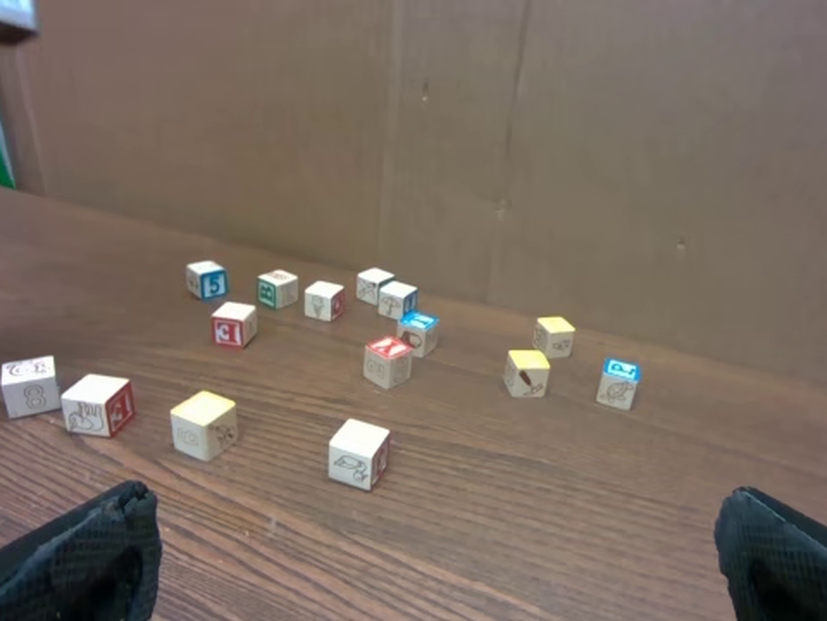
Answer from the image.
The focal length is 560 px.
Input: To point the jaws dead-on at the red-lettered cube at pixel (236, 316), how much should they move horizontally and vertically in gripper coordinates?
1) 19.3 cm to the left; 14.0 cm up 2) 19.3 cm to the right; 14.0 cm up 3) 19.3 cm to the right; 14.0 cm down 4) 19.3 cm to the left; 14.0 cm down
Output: 4
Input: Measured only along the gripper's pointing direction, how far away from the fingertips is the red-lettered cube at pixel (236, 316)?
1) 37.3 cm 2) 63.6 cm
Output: 1
